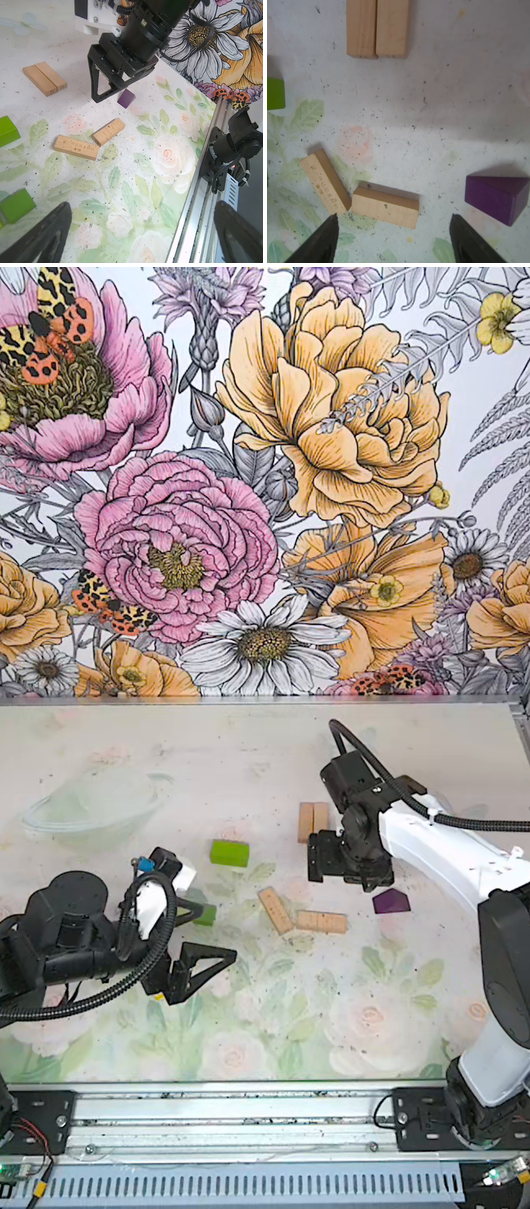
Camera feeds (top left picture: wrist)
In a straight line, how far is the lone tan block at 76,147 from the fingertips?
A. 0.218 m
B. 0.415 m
A. 0.218 m
